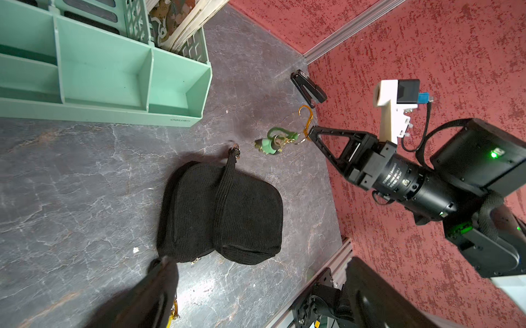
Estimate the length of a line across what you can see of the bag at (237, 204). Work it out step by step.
Actual size ≈ 24.2 cm
Edges: (162, 202), (283, 206)
Apparent size = √((283 - 162)² + (206 - 202)²) = 121 px
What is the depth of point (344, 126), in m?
0.728
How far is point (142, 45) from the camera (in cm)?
21.5
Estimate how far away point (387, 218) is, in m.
0.646
